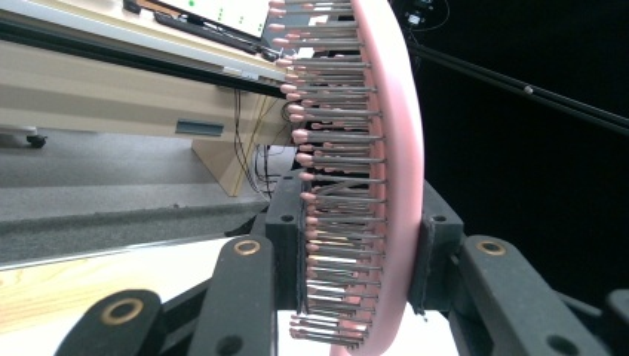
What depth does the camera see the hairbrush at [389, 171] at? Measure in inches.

3.0 in.

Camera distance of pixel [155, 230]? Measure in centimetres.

134.3 cm.

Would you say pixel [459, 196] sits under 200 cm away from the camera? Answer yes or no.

Yes.

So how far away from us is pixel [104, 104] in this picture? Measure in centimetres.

117.0 cm.

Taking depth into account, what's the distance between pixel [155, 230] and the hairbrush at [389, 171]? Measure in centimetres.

145.8 cm.

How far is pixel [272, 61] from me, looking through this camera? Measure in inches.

60.3 in.

